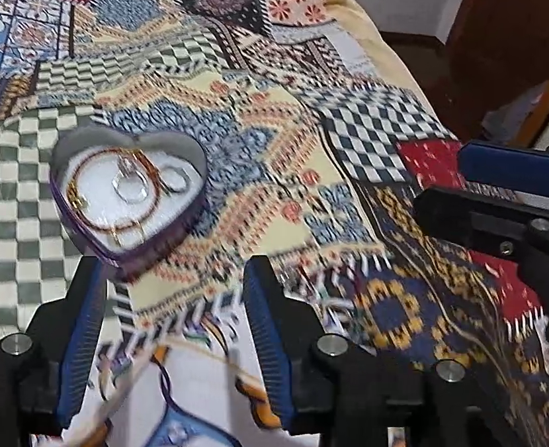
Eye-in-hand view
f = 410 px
[INFO] dist the surface at column 501, row 30 to the surface at column 355, row 355 (centimetres): 209.2
[INFO] dist the surface at column 215, row 88 to the surface at column 272, row 211 (centimetres): 16.1
[INFO] dist the surface at column 168, row 175 to the surface at column 410, row 334 (centimetres): 17.4
